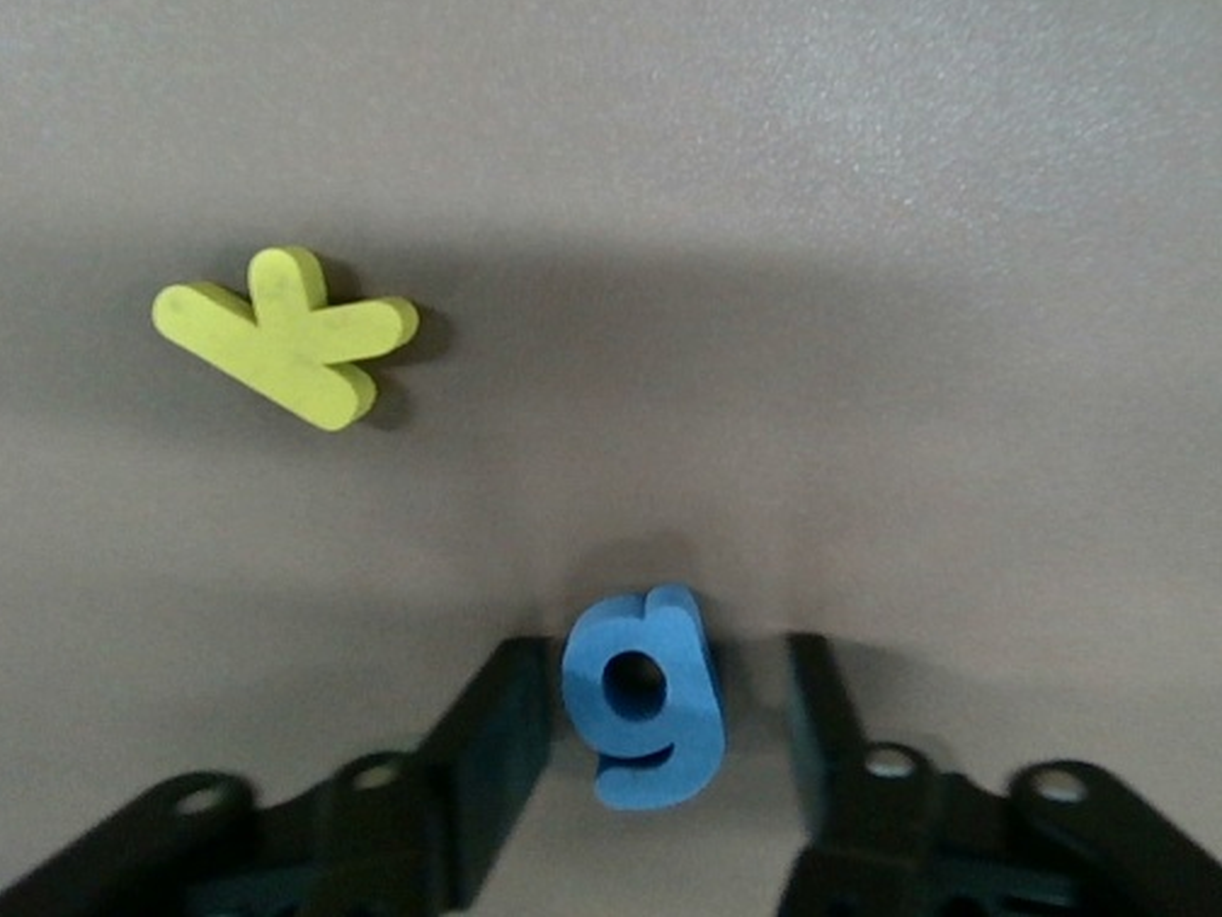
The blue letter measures 23 millimetres across.
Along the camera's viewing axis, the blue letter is 151 millimetres out.
